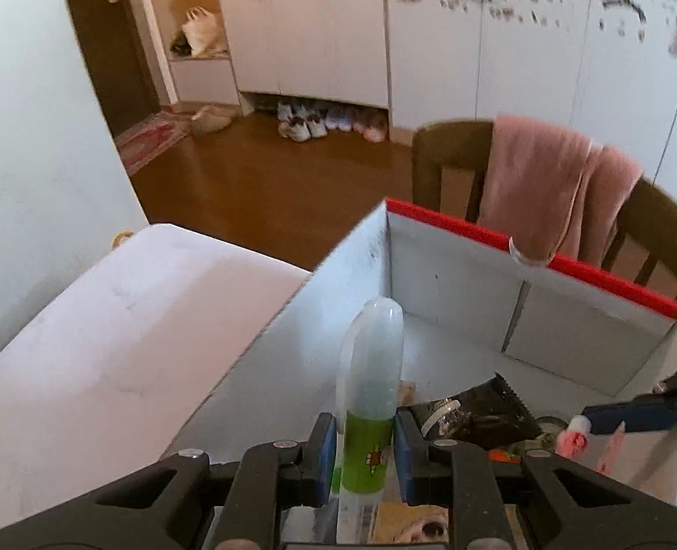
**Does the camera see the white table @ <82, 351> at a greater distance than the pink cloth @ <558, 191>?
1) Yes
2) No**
2

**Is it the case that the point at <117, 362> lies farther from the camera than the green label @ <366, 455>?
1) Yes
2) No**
1

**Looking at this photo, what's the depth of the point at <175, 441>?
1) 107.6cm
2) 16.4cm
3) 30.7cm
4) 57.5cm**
2

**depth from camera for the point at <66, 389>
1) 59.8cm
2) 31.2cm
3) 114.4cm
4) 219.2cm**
2

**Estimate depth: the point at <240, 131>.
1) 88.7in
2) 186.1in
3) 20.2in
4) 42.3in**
1

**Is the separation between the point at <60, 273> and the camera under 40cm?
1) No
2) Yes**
1

